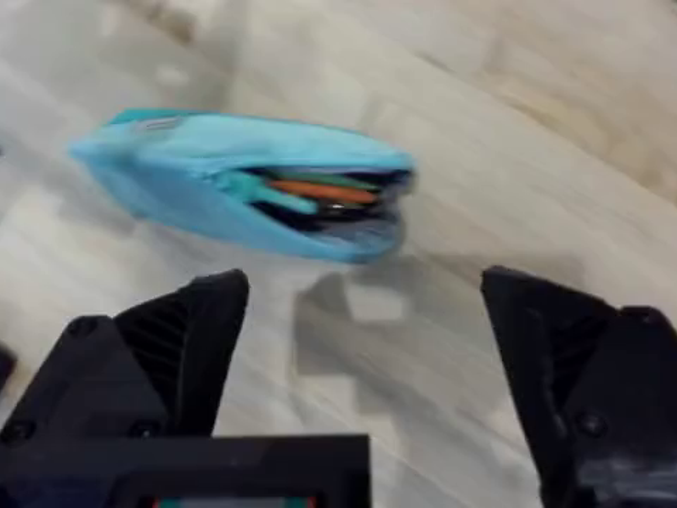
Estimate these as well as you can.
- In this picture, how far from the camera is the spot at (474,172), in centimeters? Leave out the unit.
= 39.9
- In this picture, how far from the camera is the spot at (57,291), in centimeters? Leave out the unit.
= 42.4
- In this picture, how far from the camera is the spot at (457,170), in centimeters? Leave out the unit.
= 40.0
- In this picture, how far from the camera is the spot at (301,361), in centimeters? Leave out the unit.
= 40.8
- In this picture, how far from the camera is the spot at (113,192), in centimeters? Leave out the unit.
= 37.6
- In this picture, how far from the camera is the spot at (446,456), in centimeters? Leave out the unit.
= 39.9
